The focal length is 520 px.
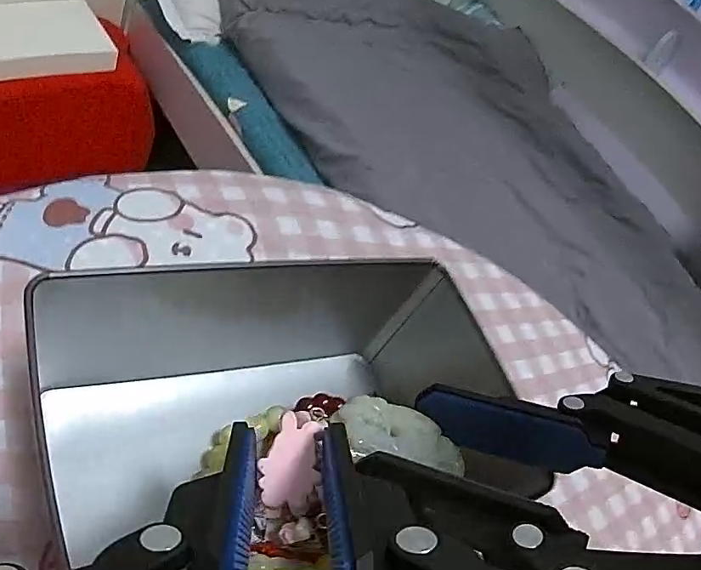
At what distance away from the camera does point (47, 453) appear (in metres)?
0.092

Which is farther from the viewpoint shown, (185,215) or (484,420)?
(185,215)

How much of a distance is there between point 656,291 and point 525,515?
1005mm

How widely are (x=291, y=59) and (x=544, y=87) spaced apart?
96.6 cm

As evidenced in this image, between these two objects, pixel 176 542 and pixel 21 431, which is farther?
pixel 21 431

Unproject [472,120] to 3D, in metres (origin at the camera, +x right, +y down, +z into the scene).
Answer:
(0.254, -0.337, 1.027)

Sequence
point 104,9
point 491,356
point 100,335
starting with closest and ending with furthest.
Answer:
point 100,335, point 491,356, point 104,9

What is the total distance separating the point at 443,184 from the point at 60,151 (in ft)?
2.439

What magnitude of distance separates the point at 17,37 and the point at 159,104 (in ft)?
1.142

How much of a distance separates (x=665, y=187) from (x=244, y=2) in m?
1.239

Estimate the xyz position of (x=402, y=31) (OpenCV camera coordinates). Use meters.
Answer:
(0.136, -0.603, 1.156)

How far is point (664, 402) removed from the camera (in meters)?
0.145

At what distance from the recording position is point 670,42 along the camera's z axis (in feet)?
3.839

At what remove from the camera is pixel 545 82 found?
1.517 metres

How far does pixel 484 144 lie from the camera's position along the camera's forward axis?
97.6cm

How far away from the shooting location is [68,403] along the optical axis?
0.526 ft

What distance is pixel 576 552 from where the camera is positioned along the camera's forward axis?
0.094m

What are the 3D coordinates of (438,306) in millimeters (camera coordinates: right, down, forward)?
(33, 8, 195)

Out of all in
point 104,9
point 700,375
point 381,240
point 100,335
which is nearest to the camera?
point 100,335

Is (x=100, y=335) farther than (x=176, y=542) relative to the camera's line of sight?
Yes

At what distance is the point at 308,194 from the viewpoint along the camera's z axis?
29.2 cm

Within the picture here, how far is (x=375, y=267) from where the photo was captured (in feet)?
0.584
